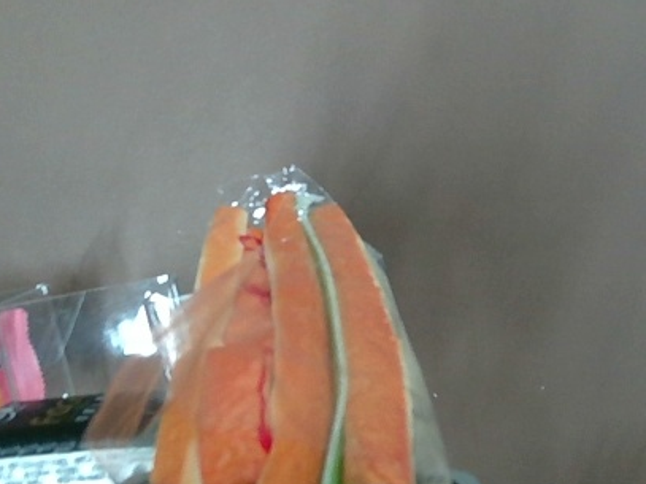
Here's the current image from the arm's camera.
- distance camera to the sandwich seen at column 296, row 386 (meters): 0.108
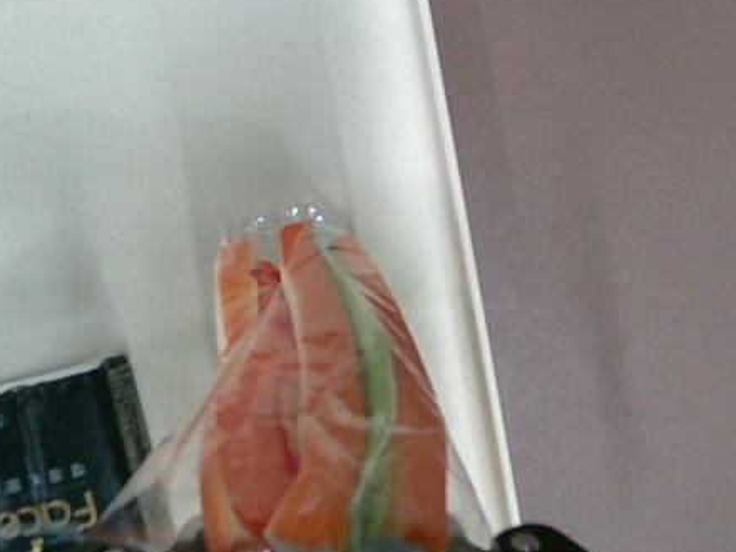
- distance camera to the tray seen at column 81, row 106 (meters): 0.221
